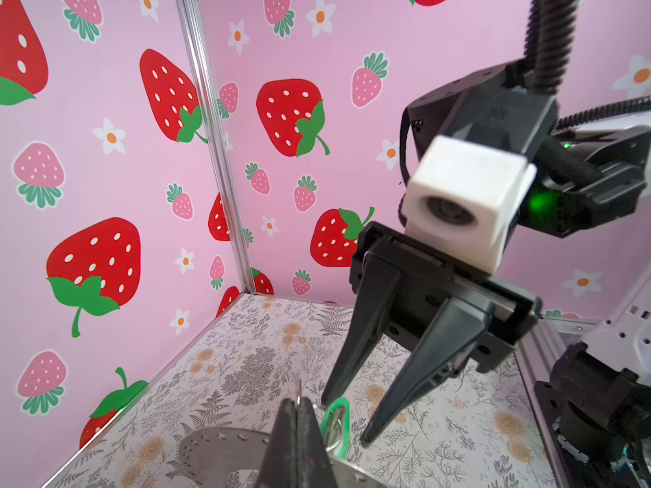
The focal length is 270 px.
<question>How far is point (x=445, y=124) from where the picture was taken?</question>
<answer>Estimated at 10.7 centimetres.</answer>
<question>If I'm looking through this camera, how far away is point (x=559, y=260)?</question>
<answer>I'd estimate 63.6 centimetres.</answer>
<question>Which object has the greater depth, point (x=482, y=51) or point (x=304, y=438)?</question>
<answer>Point (x=482, y=51) is deeper.</answer>
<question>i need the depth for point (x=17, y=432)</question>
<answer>Depth: 37.1 centimetres.</answer>
